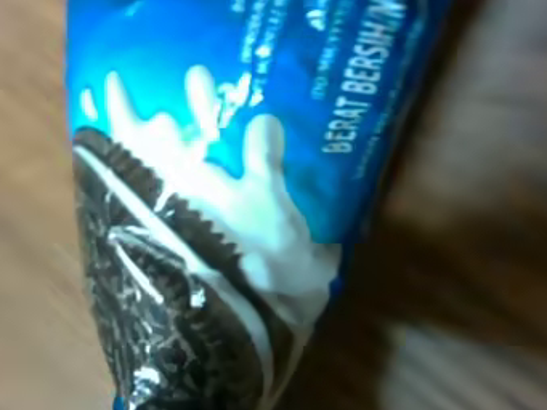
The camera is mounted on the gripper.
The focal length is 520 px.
For this image, determine the depth of the spot at pixel (170, 316). Report lengths in m.

The camera is 0.069 m from the spot at pixel (170, 316).

Between the spot at pixel (170, 316) and the spot at pixel (97, 156), how far is it (m)?

I'd say 0.027 m.

Work out how far the spot at pixel (486, 61) is from the spot at pixel (214, 183). Report lengths in m.

0.039 m or so.

